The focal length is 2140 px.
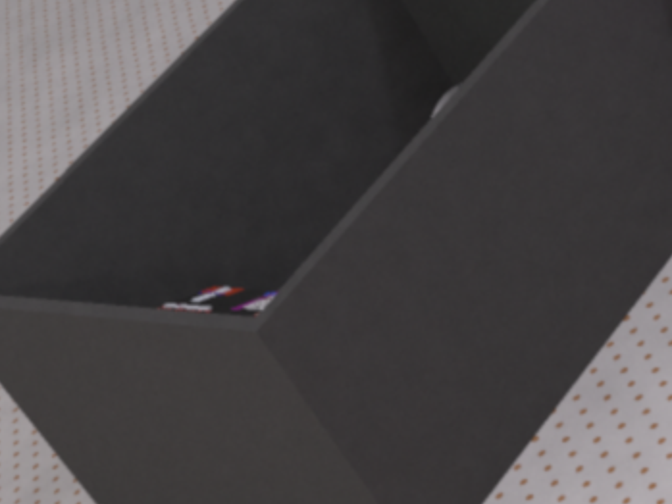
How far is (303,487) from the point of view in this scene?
110.2 cm

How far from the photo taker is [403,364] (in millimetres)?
1068

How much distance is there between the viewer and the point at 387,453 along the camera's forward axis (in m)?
1.06

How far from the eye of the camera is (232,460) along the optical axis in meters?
1.14

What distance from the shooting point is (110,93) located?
185.8 centimetres

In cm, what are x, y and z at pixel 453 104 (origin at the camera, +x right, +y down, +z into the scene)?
(6.0, -7.5, 108.7)

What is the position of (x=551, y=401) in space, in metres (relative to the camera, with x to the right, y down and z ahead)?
(0.115, 0.079, 1.137)

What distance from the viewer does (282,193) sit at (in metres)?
1.39

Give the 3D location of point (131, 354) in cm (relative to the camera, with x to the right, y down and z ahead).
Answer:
(-10.6, 5.4, 111.7)

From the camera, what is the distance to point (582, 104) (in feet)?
3.76

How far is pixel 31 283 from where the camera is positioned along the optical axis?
4.161ft

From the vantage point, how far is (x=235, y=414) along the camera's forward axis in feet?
3.57
